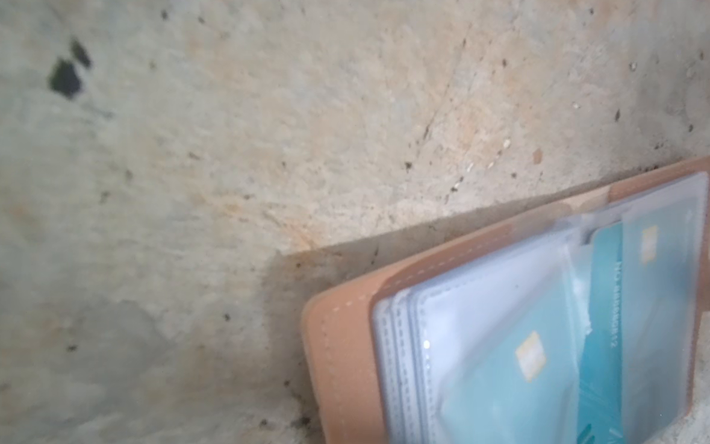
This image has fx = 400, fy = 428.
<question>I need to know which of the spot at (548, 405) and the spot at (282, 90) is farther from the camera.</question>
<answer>spot at (548, 405)</answer>
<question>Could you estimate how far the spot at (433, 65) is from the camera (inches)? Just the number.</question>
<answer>3.6</answer>
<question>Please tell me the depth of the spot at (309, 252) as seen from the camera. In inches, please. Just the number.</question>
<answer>3.3</answer>
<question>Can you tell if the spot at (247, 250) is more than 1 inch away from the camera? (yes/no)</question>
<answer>Yes.</answer>
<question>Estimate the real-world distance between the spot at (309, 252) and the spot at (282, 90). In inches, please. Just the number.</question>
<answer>1.1</answer>
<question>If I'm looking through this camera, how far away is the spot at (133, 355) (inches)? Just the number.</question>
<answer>2.8</answer>
